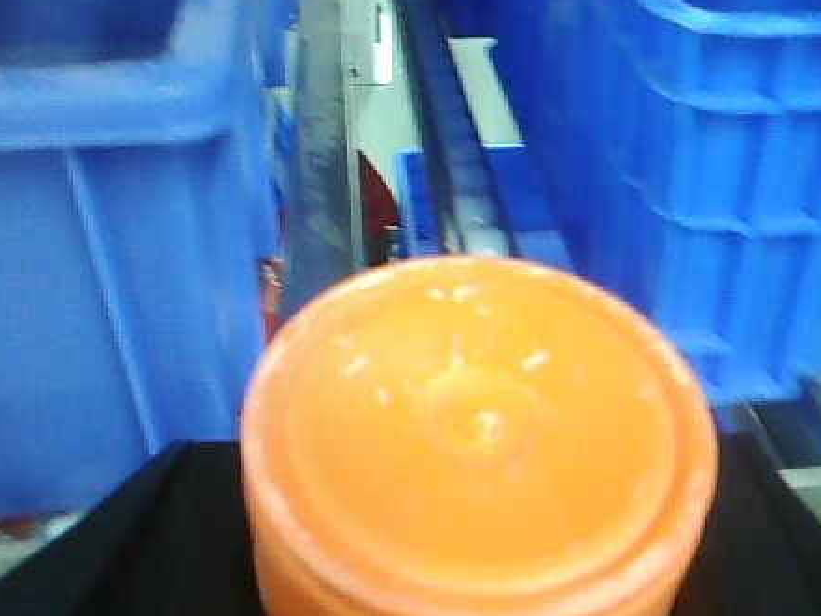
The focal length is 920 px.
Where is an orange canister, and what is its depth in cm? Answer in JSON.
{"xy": [478, 447], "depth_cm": 8.5}
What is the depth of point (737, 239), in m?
0.34
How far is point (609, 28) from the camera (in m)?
0.37
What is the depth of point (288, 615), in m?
0.08
